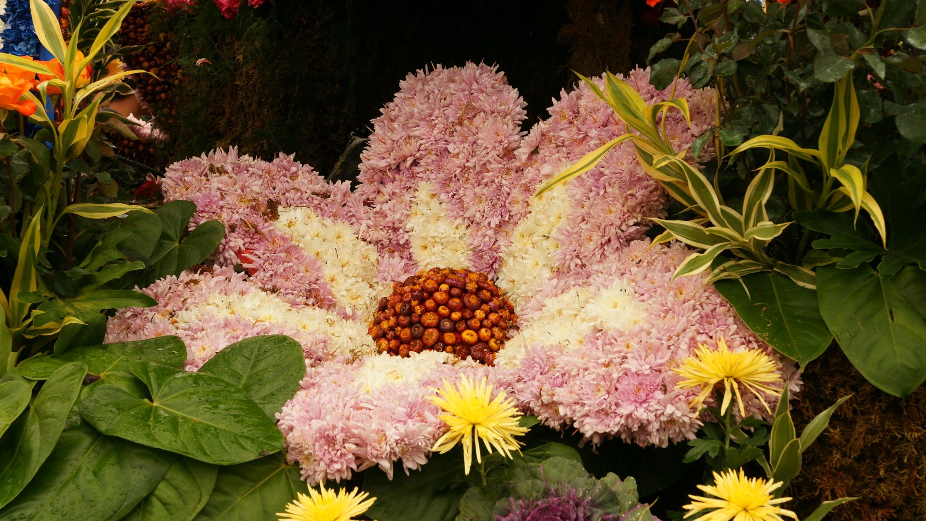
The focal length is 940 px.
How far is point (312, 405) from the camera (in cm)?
110.1
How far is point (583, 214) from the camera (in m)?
1.351
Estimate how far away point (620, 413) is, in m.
1.089
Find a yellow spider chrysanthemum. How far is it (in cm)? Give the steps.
Position in the image: (729, 374)
Endpoints: (674, 369), (781, 378)
Size in the image = √((781 - 674)² + (378 - 369)²) = 107 px
Real size ≈ 10.9 cm
Depth = focal length × real size / size in the image = 940 × 10.9 / 107 = 95.8 cm
